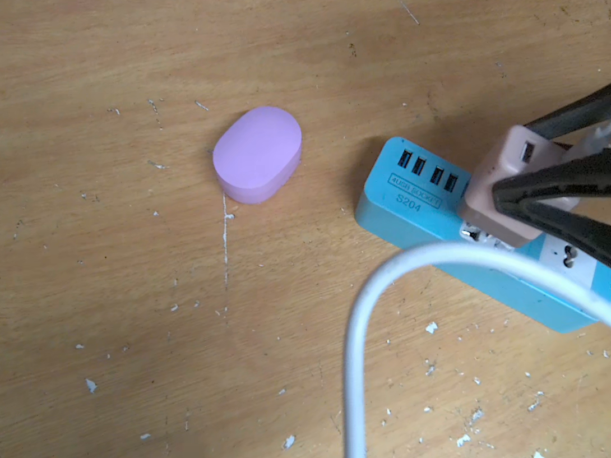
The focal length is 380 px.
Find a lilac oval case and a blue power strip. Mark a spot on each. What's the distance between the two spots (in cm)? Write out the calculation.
Lilac oval case: pixel (258, 153), depth ~ 22.2 cm
Blue power strip: pixel (416, 203), depth ~ 21.9 cm
Gap in the image plane ~ 9.7 cm
Depth gap = 22.2 - 21.9 = 0.3 cm
Total distance = sqrt(gap in the image plane**2 + depth gap**2) = sqrt(9.7**2 + 0.3**2) = 9.7 cm
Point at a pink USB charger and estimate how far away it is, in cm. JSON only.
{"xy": [488, 197], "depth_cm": 18.2}
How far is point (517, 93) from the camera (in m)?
0.298
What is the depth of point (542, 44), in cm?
31.8
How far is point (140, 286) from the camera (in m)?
0.215
